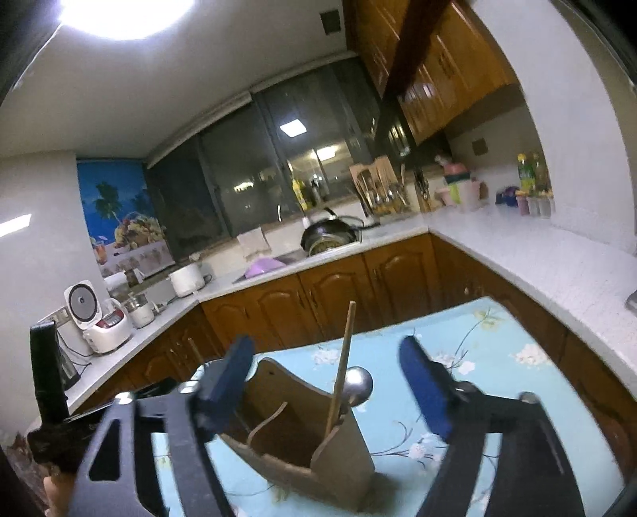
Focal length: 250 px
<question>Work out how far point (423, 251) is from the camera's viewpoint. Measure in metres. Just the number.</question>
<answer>1.15</answer>
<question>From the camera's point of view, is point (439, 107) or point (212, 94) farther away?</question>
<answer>point (212, 94)</answer>
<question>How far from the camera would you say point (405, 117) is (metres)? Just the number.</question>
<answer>1.56</answer>
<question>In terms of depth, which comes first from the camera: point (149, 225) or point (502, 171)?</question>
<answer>point (502, 171)</answer>
